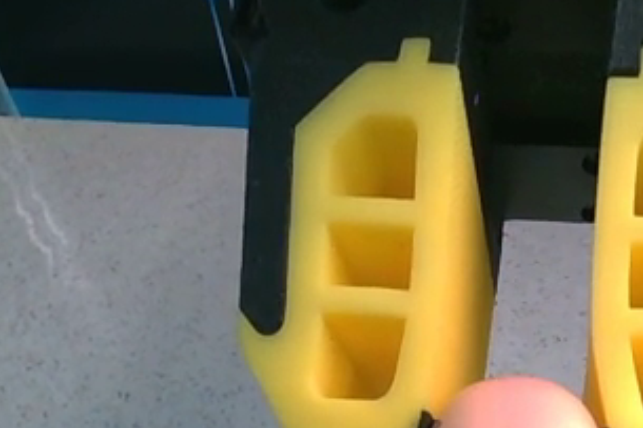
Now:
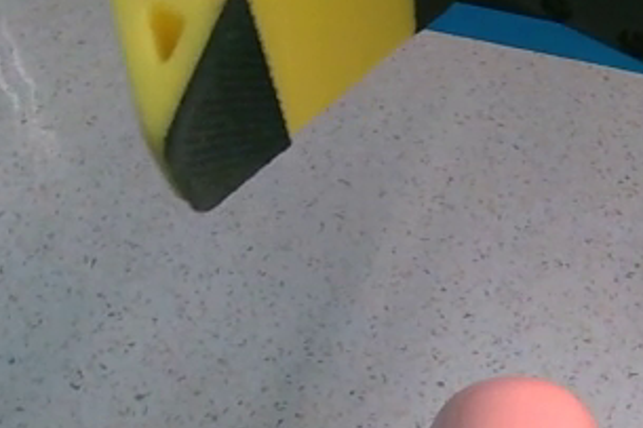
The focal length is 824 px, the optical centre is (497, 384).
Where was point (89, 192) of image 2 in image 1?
[118, 332]
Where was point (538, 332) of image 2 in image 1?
hidden
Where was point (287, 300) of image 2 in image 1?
hidden
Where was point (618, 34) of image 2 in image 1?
moved
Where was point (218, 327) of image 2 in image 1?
out of view
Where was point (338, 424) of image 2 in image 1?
out of view
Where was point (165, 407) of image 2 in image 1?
out of view
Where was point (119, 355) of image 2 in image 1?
out of view
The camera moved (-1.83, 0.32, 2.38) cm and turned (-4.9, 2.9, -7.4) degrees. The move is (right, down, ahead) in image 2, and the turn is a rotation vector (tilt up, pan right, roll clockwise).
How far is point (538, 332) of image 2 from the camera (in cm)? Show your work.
Match in image 1: hidden, so can't triangulate
Depth ≈ 44.1 cm
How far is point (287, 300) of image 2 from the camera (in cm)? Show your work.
Match in image 1: hidden, so can't triangulate
Depth ≈ 43.7 cm
